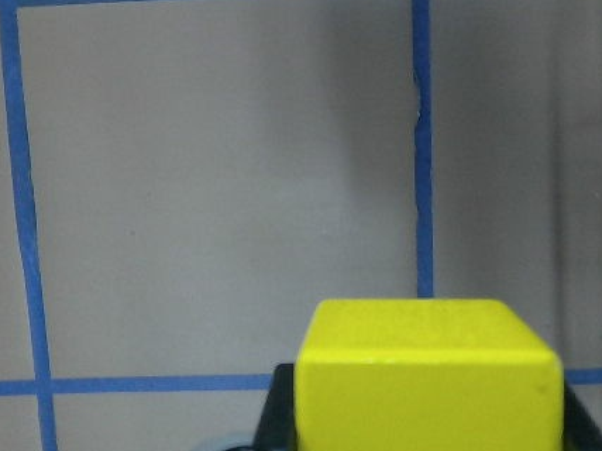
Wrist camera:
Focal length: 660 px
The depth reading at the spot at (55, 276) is 43.2 centimeters.
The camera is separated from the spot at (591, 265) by 39.2 centimeters.
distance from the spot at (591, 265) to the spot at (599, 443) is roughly 30.8 centimeters
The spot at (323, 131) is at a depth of 39.5 centimeters.
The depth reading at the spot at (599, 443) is 11.1 centimeters.
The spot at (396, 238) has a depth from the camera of 40.3 centimeters.
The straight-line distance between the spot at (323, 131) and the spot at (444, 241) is 10.0 centimeters.
